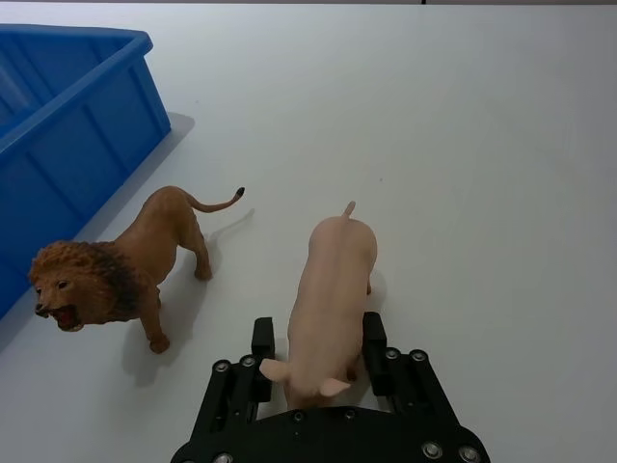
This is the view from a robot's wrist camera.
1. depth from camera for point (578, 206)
21.9 cm.
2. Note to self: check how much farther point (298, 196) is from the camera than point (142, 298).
9.1 cm.
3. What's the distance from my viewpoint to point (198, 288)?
20.7 cm.
